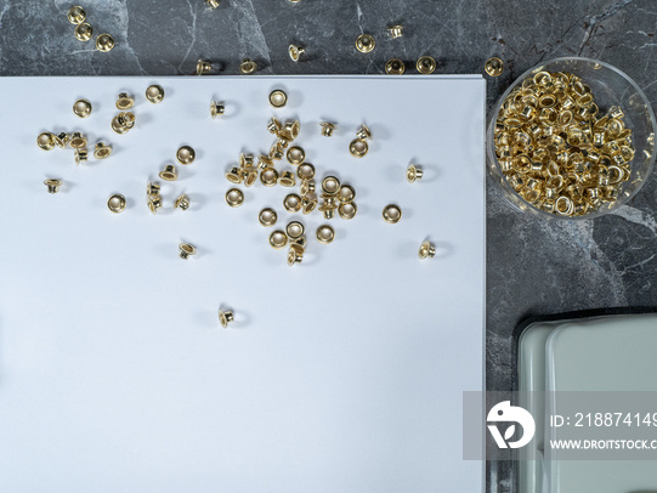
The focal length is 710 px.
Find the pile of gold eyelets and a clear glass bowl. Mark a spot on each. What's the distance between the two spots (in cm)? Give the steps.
Pile of gold eyelets: pixel (561, 146), depth ≈ 26.8 cm
Clear glass bowl: pixel (605, 98), depth ≈ 27.6 cm
Gap in the image plane ≈ 2.8 cm
Depth gap = 27.6 − 26.8 = 0.8 cm
Total distance = √(gap in the image plane² + depth gap²) = √(2.8² + 0.8²) = 2.9 cm
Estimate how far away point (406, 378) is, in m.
0.260
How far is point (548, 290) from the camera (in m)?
0.279
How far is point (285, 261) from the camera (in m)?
0.260
